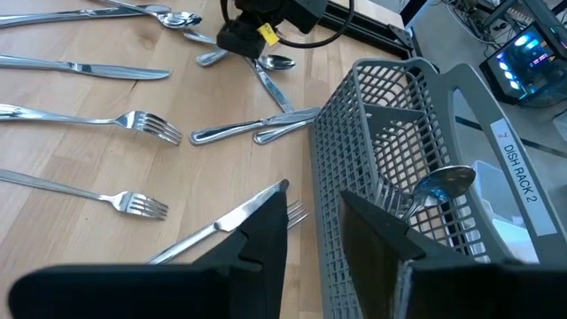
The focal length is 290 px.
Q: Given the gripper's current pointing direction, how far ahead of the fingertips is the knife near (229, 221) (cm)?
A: In the pointing direction, the distance still to close between the jaws and the knife near (229, 221) is 18.7 cm.
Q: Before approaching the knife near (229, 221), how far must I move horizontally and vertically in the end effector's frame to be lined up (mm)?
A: In gripper coordinates, pointing the fingers straight at the knife near (229, 221) calls for a shift of 71 mm to the left and 126 mm down.
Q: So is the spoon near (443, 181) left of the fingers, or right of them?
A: The side of the gripper that the spoon near (443, 181) is on is the right.
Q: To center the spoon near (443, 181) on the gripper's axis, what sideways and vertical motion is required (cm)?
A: In gripper coordinates, pointing the fingers straight at the spoon near (443, 181) calls for a shift of 13.6 cm to the right and 5.5 cm down.
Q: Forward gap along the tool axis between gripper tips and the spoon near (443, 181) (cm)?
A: The fingertips would come level with the spoon near (443, 181) after a forward move of 14.2 cm.
